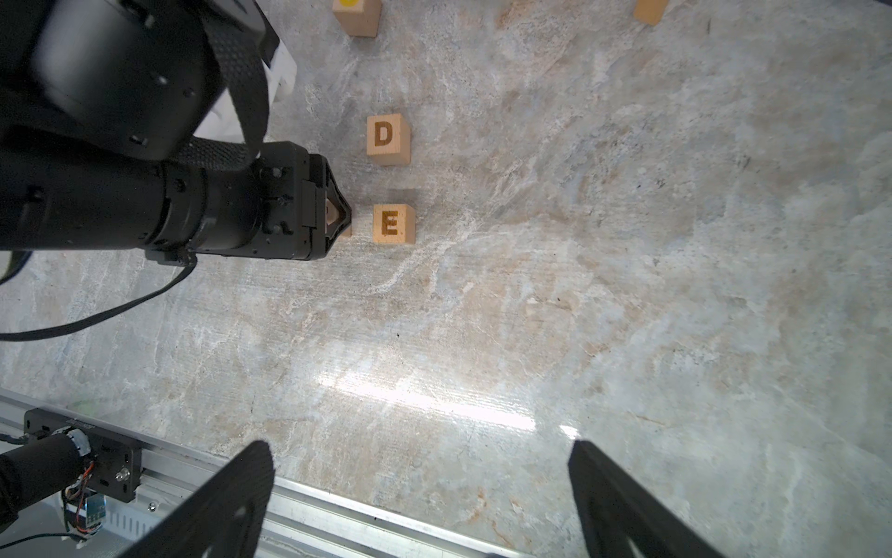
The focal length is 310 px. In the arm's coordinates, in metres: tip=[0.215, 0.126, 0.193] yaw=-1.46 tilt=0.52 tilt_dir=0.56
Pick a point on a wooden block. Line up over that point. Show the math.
Wooden block: pixel (391, 215)
Going straight down, the gripper lands at: (478, 341)
Gap right in the picture ≈ -0.068 m
Gap up in the picture ≈ 0.099 m
Picture right, in the arm's axes = (cos(yaw), sin(yaw)) = (cos(-1.46), sin(-1.46)) = (0.111, -0.994)
Picture up, in the arm's axes = (-sin(yaw), cos(yaw)) = (0.994, 0.111)
Move = gap right × picture right + gap up × picture up = -0.068 × (0.111, -0.994) + 0.099 × (0.994, 0.111) = (0.091, 0.079) m
New position = tip + move = (0.215, 0.126) + (0.091, 0.079) = (0.306, 0.205) m
Length of the move = √(0.091² + 0.079²) = 0.121 m
Lined up to begin with (within 0.02 m)? 0.121 ≥ 0.02, so no
